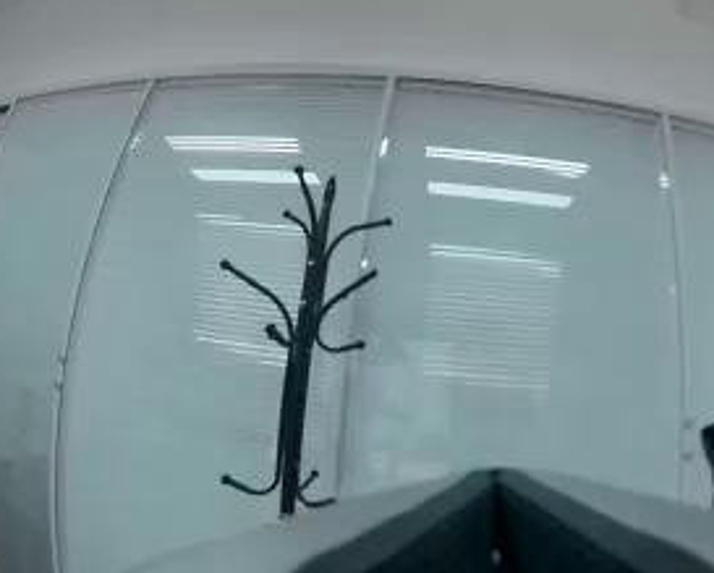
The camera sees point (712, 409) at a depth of 3.7 ft.
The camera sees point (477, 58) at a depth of 5.7 ft.
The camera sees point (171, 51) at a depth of 7.0 ft.
